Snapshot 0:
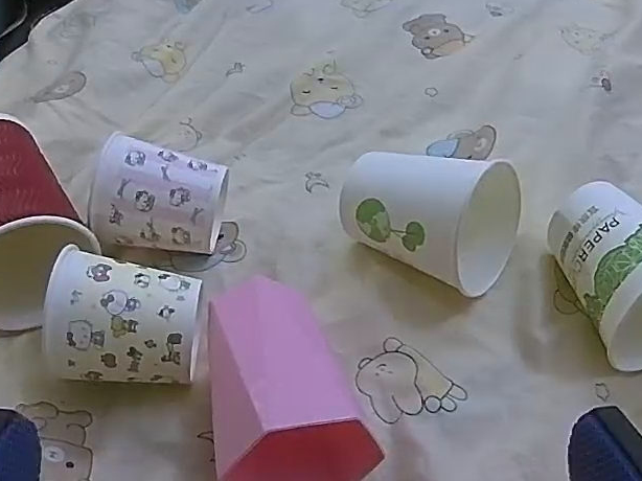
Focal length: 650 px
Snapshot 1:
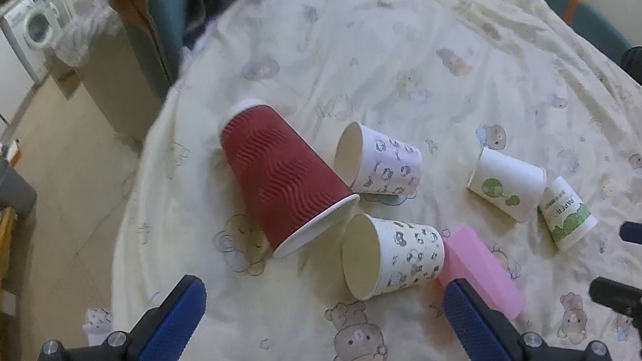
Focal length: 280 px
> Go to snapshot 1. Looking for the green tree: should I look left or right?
Right.
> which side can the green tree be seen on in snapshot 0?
Right.
